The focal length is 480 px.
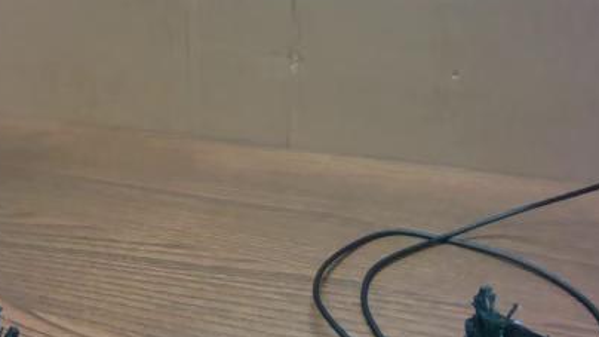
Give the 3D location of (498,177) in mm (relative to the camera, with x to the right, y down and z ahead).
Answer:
(231, 10, 600)

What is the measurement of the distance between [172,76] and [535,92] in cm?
45.4

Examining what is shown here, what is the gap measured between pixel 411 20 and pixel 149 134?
0.393 m

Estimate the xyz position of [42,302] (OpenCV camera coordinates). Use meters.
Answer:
(-0.208, 0.108, 0.367)

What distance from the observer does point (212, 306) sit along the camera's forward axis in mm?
377

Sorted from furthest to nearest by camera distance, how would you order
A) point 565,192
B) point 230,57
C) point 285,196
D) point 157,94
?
point 157,94 → point 230,57 → point 565,192 → point 285,196

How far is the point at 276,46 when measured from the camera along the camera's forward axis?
618 millimetres

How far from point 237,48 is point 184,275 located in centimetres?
33.6

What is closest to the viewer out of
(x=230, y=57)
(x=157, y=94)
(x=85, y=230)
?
(x=85, y=230)

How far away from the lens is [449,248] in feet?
1.523

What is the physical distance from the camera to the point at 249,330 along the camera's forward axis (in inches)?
14.05

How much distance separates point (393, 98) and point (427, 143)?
0.070m

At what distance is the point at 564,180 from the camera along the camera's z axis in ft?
1.975

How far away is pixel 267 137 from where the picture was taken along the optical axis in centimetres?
67.0

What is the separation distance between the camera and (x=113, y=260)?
42.0 cm

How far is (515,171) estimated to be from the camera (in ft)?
2.008

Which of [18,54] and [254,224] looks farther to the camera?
[18,54]

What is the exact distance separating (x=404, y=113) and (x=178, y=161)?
0.955 ft

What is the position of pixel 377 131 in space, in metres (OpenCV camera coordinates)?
(0.097, -0.048, 0.632)

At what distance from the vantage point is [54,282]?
0.388 m

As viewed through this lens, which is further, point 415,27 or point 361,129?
point 361,129

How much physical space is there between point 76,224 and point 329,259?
0.258 meters

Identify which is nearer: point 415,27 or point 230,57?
point 415,27
